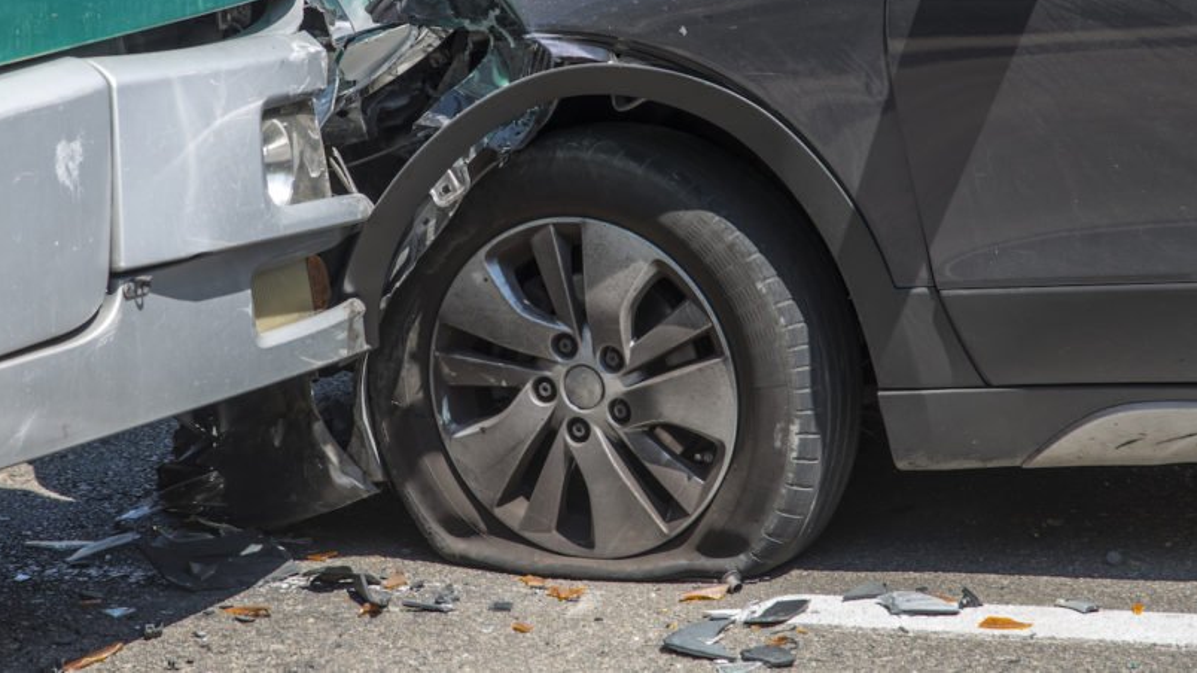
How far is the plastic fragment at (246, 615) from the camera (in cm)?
751.6
